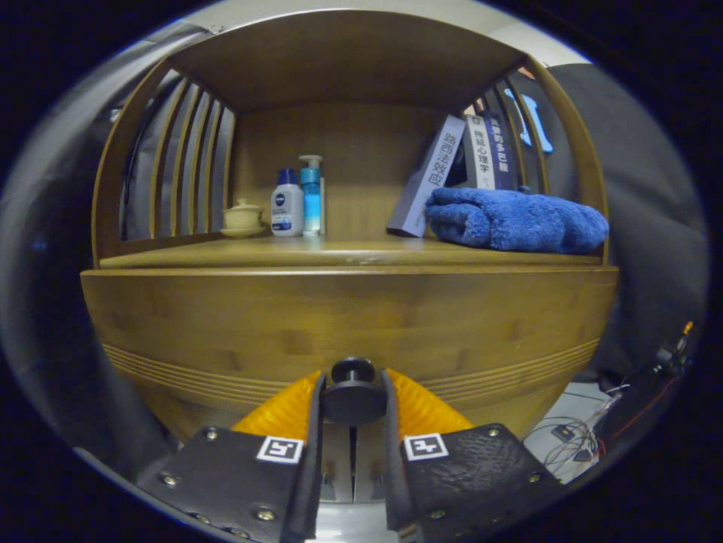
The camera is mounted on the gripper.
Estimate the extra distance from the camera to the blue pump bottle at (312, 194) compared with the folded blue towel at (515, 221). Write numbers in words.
Twenty-six centimetres.
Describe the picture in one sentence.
A gripper with orange-backed fingers is at a black knob on the front of a wooden cabinet, whose shelf holds a cream lidded cup, two bottles, some books and a blue towel.
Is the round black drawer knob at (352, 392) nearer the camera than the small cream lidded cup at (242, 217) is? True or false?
True.
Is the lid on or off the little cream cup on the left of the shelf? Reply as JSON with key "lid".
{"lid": "on"}
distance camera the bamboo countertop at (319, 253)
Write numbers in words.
Sixteen centimetres.
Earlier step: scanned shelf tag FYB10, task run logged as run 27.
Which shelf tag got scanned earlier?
FYB10
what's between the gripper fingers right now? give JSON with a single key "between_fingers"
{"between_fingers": "round black knob"}
